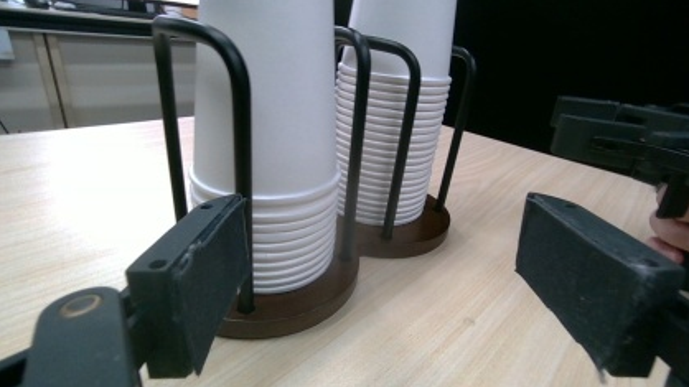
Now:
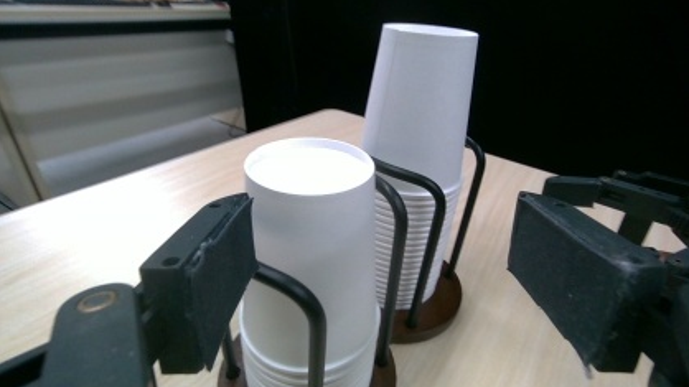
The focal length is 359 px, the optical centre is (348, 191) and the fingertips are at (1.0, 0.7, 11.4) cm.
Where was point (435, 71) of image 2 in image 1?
out of view
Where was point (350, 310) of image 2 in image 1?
[308, 144]
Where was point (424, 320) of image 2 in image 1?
[401, 237]
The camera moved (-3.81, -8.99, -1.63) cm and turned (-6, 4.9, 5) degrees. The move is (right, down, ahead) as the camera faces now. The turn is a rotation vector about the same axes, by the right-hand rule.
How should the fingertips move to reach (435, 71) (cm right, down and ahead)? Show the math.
In image 1: out of view, so can't triangulate
Depth by eye ≈ 18.6 cm
Right of the camera = (x - centre x) · depth / focal length = (435 - 348) · 18.6 / 359 = 4.5 cm
Down from the camera = (y - centre y) · depth / focal length = (71 - 191) · 18.6 / 359 = -6.2 cm
Offset = (right, down, depth) - fingertips = (4.5, -6.2, 18.6) - (1.0, 0.7, 11.4) = (3.5, -6.9, 7.2) cm
Would closing now pinch that exact spot? no
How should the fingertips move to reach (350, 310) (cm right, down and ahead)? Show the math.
In image 1: (308, 144)
Lens distortion: small
Without the rotation = (308, 144) rotated by (6, -4.9, -5) degrees = (270, 109)
Shift in y = 109 - 310 = -201 px
Pixels from centre = 109 - 191 = -82 px
Depth = (focal length · move down - pixels from centre · move ahead) / shift = (359 · (-8.99) - (-82) · (-1.63)) / (-201) = (-3227.41 - 133.66) / (-201) = -3361.07 / (-201) = 16.7 cm
Right of the camera = (x - centre x) · depth / focal length = (350 - 348) · 16.7 / 359 = 0.1 cm
Down from the camera = (y - centre y) · depth / focal length = (310 - 191) · 16.7 / 359 = 5.5 cm
Offset = (right, down, depth) - fingertips = (0.1, 5.5, 16.7) - (1.0, 0.7, 11.4) = (-0.9, 4.8, 5.3) cm
Would closing now pinch that exact spot? no
